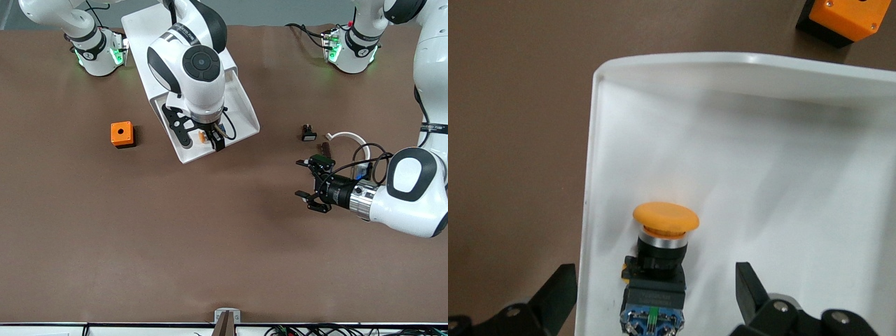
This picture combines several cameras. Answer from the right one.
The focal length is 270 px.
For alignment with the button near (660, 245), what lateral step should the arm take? 0.3 centimetres right
